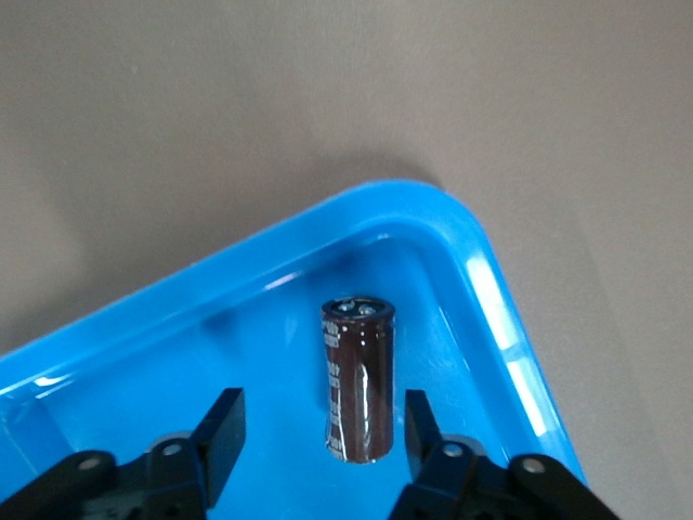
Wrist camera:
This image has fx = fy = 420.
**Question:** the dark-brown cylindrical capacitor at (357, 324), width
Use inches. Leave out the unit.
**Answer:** 1.0

